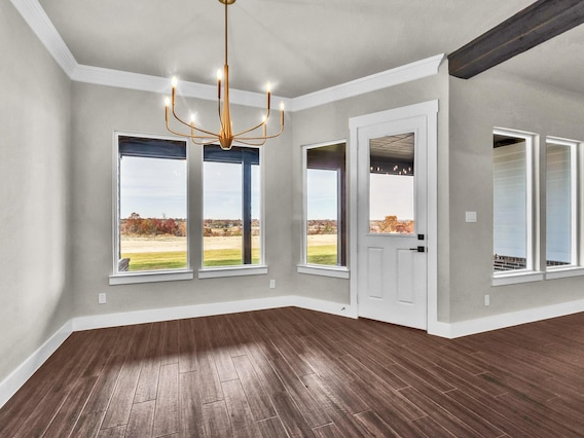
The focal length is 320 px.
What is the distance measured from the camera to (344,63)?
351 centimetres

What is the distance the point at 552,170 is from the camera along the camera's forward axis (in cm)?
442

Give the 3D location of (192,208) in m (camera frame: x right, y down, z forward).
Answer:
(-1.26, -0.14, 4.03)

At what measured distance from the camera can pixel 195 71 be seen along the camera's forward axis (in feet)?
11.8

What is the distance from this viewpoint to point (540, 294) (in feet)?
13.0

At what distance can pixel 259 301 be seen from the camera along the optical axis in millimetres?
4340

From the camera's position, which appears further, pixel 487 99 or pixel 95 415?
pixel 487 99

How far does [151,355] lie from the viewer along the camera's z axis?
288cm

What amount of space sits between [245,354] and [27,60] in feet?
9.82

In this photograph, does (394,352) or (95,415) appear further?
(394,352)

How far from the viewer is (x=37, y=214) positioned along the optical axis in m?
2.64

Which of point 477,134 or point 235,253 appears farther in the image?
point 235,253

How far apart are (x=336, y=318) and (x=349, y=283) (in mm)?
460

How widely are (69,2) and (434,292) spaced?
13.8 ft

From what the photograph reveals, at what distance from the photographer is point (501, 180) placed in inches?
156

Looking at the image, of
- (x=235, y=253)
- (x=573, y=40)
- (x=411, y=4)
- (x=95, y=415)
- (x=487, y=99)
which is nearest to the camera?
(x=95, y=415)

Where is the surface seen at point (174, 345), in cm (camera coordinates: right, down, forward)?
(-115, 123, 308)

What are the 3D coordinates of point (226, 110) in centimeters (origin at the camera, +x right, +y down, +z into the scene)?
(-50, -83, 244)

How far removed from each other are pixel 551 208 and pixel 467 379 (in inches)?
123

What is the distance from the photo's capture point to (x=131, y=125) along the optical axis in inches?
146

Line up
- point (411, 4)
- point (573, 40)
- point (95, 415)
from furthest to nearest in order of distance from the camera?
point (573, 40) → point (411, 4) → point (95, 415)

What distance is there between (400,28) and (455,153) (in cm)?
138

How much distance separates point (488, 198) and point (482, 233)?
396 millimetres
